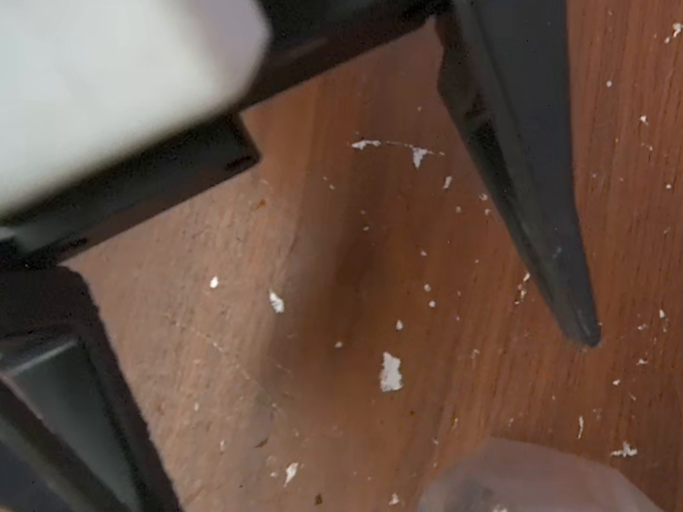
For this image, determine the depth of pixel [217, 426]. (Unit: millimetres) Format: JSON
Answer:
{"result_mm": 257}
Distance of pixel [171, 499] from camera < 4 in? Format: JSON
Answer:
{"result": false}
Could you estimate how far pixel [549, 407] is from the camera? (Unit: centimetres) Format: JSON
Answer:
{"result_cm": 24}
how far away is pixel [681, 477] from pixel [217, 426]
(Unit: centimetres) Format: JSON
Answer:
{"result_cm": 18}
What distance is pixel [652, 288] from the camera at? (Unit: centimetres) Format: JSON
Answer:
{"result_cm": 25}
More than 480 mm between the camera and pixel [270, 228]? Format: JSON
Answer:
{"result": false}
